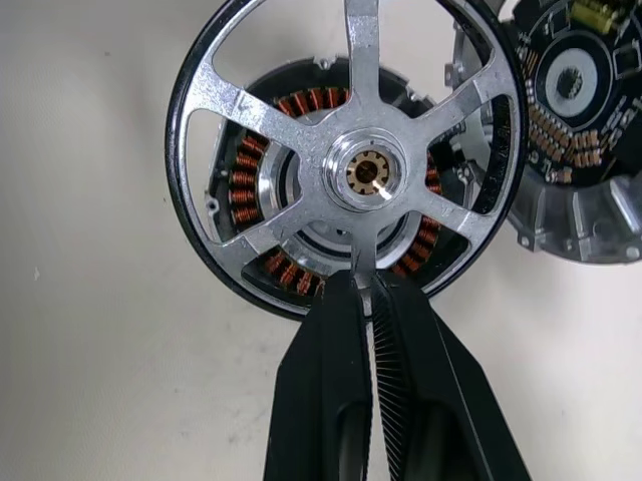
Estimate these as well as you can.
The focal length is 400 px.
[request] Which one's further back, the spot at pixel (402, 422) or the rotor at (355, 159)?
[reply] rotor at (355, 159)
[request] distance from camera to the spot at pixel (622, 96)? Report lengths in millimetres. Leave out the unit.
[reply] 93
[request] distance the housing at (251, 180) and the spot at pixel (622, 96)
Report lengths in millimetres. Leave out the unit.
[reply] 95
[request] The rotor at (355, 159) from the spot at pixel (367, 164), distance? Report lengths in millimetres. Leave out the unit.
[reply] 3
[request] How far is it from the spot at pixel (516, 77) over to the spot at pixel (603, 79)? Report lengths in millimetres. Leave out the unit.
[reply] 20
[request] Not the pixel distance, the real one: how far is the spot at pixel (402, 422) from the spot at pixel (478, 220)? Report lengths in millimetres. Leave out the unit.
[reply] 61
